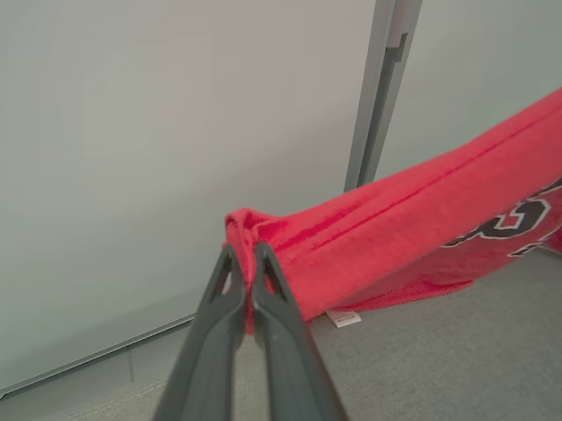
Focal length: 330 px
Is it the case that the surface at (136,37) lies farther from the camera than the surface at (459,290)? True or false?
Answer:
false
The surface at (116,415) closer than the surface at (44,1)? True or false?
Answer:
false
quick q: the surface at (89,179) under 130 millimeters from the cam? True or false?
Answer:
false
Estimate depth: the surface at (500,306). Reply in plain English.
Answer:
Seen from the camera, the surface at (500,306) lies at a depth of 312 millimeters.
